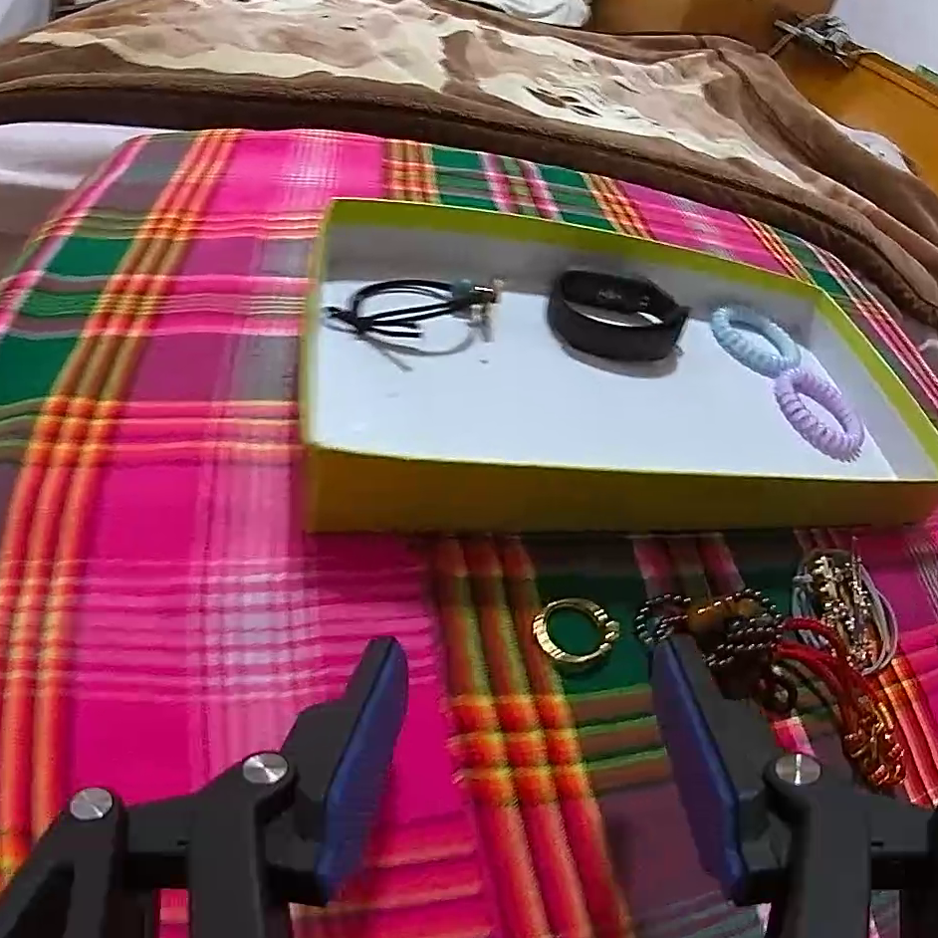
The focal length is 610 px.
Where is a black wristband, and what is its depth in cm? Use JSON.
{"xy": [578, 290], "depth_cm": 27.3}
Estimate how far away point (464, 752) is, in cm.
13.8
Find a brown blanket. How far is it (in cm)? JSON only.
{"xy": [699, 118], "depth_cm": 109.8}
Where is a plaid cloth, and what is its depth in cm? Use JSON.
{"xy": [80, 582], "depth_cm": 13.0}
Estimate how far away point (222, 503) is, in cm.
16.0
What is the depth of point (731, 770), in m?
0.078
